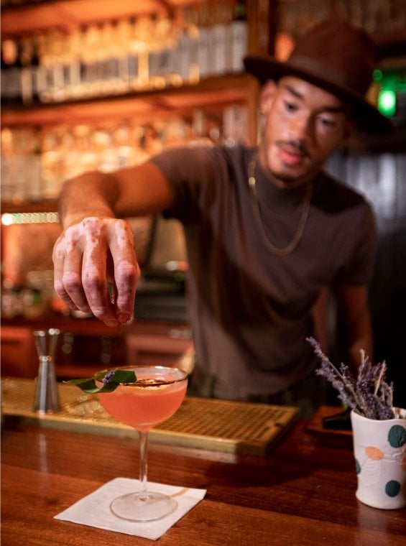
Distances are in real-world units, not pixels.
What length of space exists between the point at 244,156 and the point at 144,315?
1355 millimetres

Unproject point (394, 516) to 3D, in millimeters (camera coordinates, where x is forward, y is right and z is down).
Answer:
(830, 288, 365)

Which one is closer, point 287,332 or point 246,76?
point 287,332

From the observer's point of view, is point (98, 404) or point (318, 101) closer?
point (98, 404)

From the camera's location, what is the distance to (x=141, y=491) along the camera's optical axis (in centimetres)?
87

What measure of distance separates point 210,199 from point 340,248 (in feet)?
1.46

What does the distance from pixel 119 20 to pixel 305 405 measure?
8.87 feet

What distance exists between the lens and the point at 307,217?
1.79 meters

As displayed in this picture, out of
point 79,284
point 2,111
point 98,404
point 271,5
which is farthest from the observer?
point 2,111

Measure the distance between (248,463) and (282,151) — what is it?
3.01 ft

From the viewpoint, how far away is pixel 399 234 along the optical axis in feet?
9.69

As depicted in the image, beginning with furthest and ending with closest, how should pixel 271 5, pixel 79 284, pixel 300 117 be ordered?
1. pixel 271 5
2. pixel 300 117
3. pixel 79 284

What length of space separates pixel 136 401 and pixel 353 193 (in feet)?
4.13

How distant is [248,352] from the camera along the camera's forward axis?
171 centimetres

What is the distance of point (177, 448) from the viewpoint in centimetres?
108

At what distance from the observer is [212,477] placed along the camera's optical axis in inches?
37.7

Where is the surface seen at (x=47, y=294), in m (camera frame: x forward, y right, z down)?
(3.59, -1.01, 0.14)

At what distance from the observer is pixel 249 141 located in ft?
9.14

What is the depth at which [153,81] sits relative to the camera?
10.5ft

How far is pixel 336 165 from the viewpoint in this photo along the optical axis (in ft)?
10.0

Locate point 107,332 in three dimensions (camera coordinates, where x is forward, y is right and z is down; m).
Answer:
(3.05, -0.53, 0.33)

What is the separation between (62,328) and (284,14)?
7.01 ft

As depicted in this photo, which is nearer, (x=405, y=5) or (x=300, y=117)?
(x=300, y=117)
